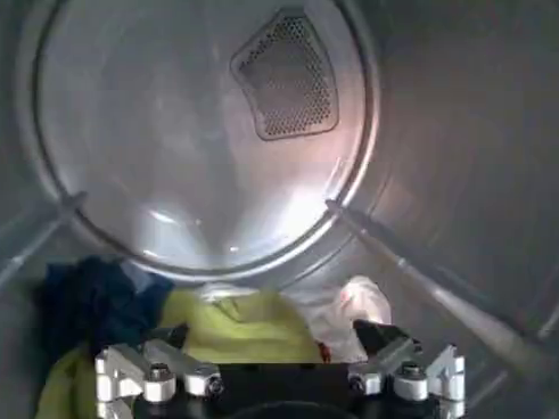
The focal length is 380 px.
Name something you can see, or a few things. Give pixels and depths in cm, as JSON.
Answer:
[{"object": "drum", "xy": [204, 137], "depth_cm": 73.6}, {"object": "lime-green garment", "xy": [227, 336], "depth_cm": 57.7}]

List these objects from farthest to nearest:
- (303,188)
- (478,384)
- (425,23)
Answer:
(303,188) → (425,23) → (478,384)

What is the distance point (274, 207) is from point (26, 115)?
48.3 cm

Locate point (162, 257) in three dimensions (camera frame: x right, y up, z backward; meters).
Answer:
(-0.245, -0.101, -0.765)

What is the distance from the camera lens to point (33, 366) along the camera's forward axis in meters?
0.42

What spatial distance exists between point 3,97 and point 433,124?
665mm

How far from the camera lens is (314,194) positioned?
78.9 cm

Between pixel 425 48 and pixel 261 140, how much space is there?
1.063 ft

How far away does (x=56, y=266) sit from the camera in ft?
1.68

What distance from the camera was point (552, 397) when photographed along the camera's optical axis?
1.122 feet

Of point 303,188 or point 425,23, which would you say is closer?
point 425,23

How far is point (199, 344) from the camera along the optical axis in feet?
1.81

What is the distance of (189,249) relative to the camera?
2.564 ft

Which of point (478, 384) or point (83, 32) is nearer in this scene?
point (478, 384)

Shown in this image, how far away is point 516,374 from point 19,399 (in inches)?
20.08

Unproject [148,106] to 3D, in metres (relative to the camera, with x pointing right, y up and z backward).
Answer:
(-0.250, 0.196, -0.699)

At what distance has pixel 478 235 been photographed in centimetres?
49.4

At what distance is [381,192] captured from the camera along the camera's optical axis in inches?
27.78
